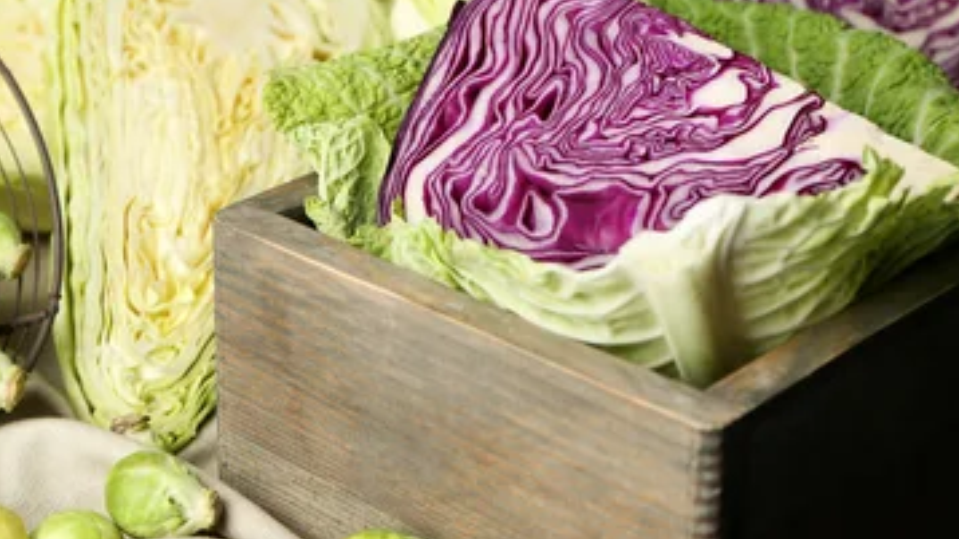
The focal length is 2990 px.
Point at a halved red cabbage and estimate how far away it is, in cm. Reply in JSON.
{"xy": [598, 122], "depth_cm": 83.5}
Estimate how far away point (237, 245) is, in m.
0.86
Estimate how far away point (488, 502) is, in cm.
81.8
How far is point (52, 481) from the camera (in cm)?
90.7
